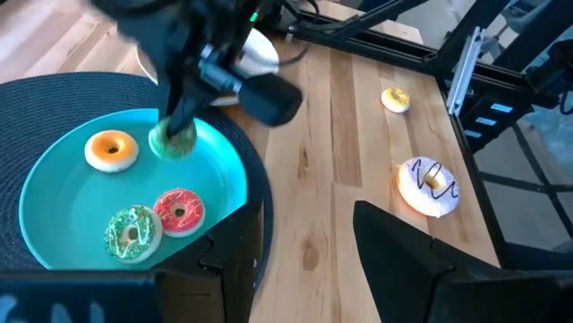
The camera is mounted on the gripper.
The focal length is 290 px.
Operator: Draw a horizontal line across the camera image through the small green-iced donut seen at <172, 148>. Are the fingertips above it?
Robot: No
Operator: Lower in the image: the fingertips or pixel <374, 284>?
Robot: Pixel <374, 284>
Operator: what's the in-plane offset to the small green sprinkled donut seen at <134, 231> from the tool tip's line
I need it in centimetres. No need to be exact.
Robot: 15 centimetres to the left, 9 centimetres down
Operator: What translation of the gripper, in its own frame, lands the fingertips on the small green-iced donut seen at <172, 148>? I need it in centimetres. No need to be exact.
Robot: 13 centimetres to the left, 3 centimetres down, 18 centimetres forward
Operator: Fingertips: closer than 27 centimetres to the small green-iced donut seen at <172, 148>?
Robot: Yes
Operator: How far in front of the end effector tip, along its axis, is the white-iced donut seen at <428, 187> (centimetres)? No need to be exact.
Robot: ~25 centimetres
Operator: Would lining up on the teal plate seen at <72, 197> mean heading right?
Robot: No
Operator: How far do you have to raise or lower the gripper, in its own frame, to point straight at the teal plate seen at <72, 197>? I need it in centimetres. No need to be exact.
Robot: 7 centimetres down
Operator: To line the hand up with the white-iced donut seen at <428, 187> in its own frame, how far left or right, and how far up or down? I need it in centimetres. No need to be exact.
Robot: 17 centimetres to the right, 10 centimetres down
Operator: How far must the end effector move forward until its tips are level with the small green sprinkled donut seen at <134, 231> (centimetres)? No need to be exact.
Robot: ~13 centimetres
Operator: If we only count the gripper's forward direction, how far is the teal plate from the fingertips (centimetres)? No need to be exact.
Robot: ~16 centimetres
